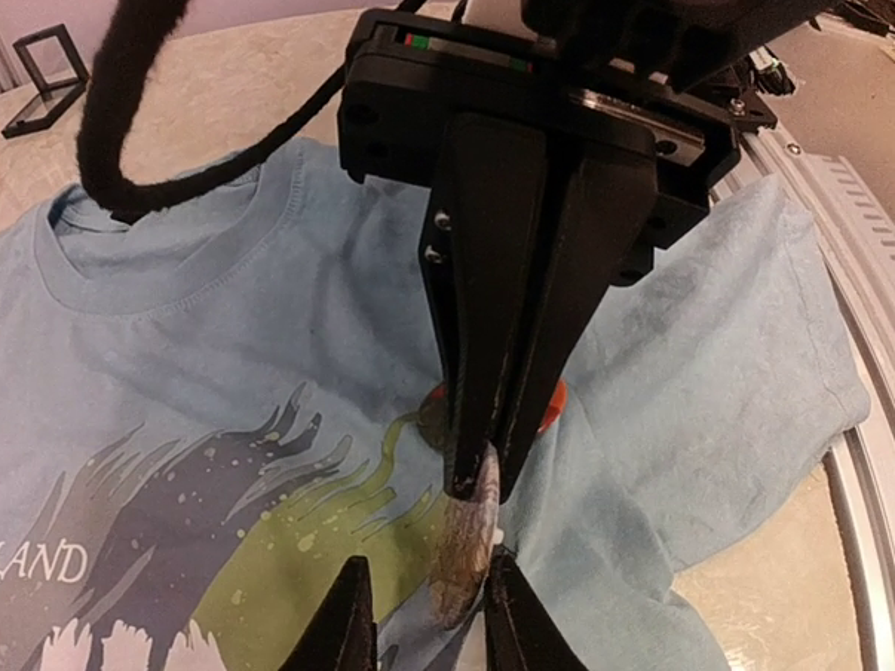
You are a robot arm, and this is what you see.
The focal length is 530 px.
Can you tell me the distance from the gripper's fingers to the clothing at pixel (x=187, y=389)? In cm, please. Digits only.
Answer: 13.1
